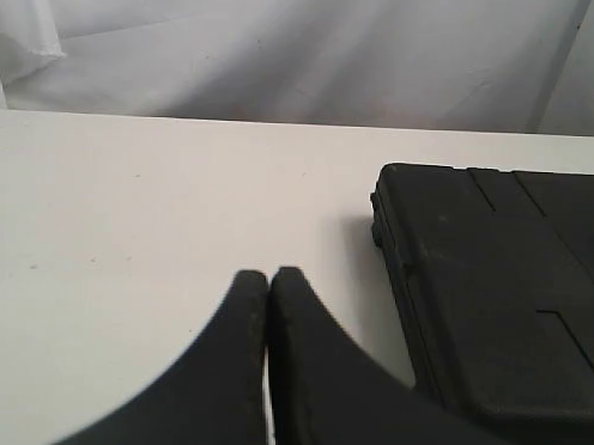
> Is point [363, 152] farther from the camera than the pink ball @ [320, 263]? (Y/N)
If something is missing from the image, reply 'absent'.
absent
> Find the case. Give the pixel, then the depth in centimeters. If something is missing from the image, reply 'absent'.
[517, 300], 34.4 cm
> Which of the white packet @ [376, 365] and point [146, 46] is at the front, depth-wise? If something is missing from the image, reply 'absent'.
absent
